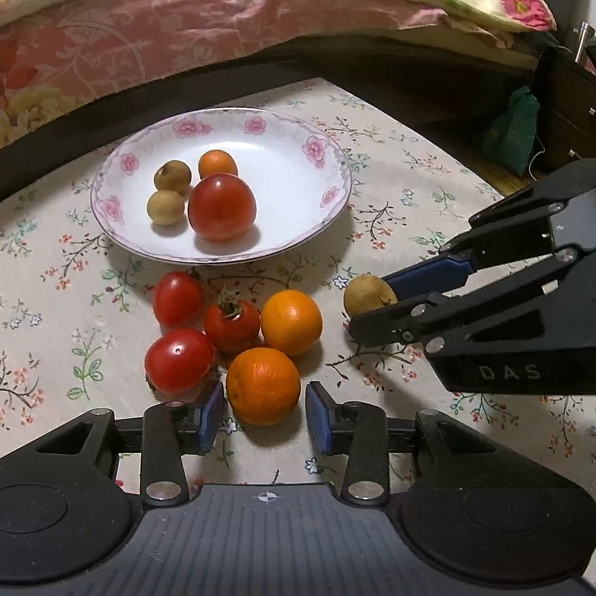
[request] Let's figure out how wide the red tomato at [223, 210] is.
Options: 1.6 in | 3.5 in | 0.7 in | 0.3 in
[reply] 1.6 in
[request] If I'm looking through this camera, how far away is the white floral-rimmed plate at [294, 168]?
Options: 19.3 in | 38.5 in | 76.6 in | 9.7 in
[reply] 9.7 in
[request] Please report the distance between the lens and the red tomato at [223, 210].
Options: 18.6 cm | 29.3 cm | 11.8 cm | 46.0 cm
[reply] 18.6 cm
